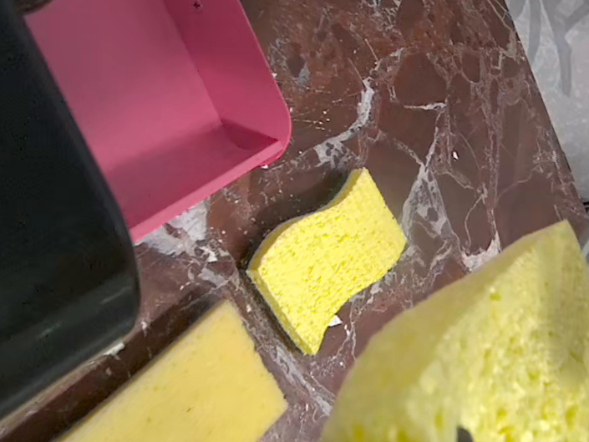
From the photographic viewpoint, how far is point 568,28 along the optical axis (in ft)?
2.064

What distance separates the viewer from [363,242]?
398 millimetres

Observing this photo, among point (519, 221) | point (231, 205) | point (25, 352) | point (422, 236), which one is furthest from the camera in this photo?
point (519, 221)

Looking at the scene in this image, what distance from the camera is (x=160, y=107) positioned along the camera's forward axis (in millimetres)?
337

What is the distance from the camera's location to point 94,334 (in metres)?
0.138

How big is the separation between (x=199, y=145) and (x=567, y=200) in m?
0.470

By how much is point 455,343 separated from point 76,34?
27.2 cm

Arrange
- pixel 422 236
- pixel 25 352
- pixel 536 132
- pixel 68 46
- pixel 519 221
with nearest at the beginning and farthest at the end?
pixel 25 352 < pixel 68 46 < pixel 422 236 < pixel 519 221 < pixel 536 132

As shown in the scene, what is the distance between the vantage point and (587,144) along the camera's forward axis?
26.79 inches

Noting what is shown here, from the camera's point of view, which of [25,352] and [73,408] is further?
[73,408]

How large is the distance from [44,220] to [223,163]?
0.191 m

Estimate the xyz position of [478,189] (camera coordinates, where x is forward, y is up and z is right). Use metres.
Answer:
(0.520, 0.028, 0.178)

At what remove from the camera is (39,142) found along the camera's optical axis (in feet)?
0.430

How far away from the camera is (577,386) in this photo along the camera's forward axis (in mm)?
118

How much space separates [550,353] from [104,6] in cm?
29.1

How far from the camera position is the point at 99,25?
31.8 centimetres

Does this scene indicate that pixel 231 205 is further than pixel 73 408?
Yes

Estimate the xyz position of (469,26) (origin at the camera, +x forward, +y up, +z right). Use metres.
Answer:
(0.546, 0.190, 0.182)

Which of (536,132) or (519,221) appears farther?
(536,132)

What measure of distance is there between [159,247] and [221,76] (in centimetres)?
9.5

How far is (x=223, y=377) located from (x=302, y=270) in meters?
0.072

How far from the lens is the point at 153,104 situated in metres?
0.335

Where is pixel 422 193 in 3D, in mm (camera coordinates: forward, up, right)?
(472, 22, 110)
